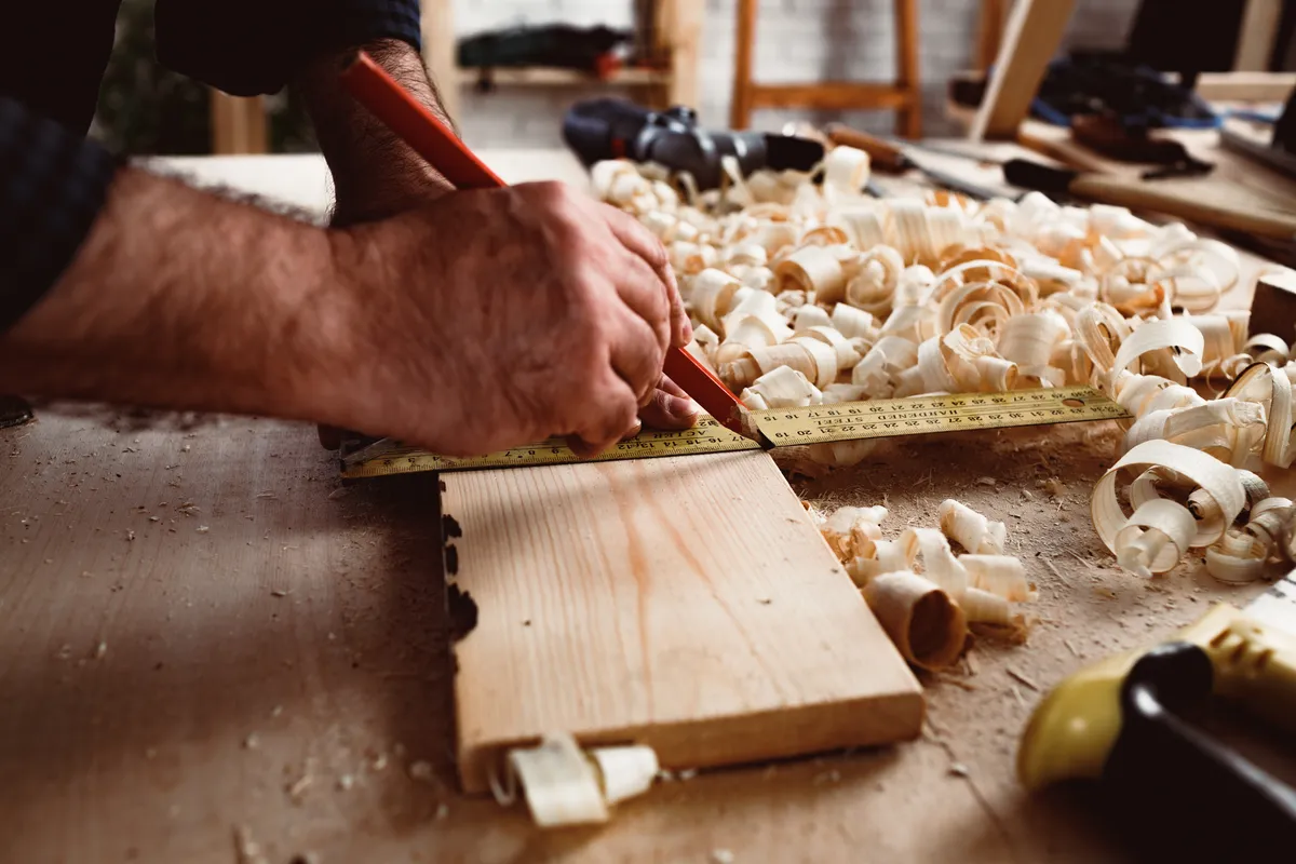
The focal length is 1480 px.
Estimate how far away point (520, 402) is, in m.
0.443
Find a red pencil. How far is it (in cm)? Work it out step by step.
Pixel: (478, 175)
Endpoints: (350, 63), (746, 432)
Size in pixels = √((746 - 350)² + (432 - 63)²) = 541 px
Physical size ≈ 17.2 cm
Depth = focal length × physical size / size in pixels = 1480 × 17.2 / 541 = 47.1 cm
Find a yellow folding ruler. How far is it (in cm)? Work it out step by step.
Pixel: (770, 432)
Endpoints: (342, 470), (1126, 413)
Size in pixels = √((1126 - 342)² + (470 - 413)²) = 786 px
Physical size ≈ 29.1 cm
Depth = focal length × physical size / size in pixels = 1480 × 29.1 / 786 = 54.8 cm
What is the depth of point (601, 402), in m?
0.455
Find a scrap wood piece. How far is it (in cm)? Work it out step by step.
Pixel: (661, 617)
Endpoints: (459, 578), (906, 667)
Size in pixels = √((906 - 459)² + (667 - 578)²) = 456 px
Physical size ≈ 13.1 cm
Depth = focal length × physical size / size in pixels = 1480 × 13.1 / 456 = 42.5 cm
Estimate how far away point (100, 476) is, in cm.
52.6
